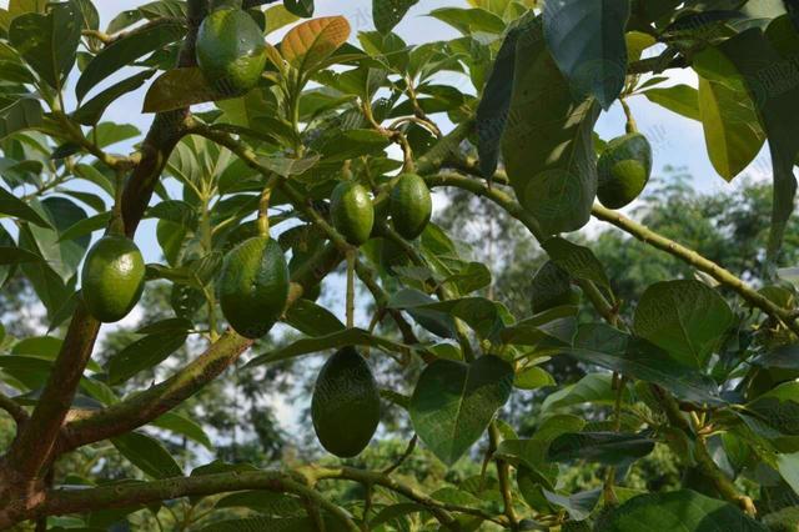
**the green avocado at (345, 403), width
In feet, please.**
0.2 ft.

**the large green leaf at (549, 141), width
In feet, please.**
0.3 ft.

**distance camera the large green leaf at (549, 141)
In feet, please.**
4.8 ft.

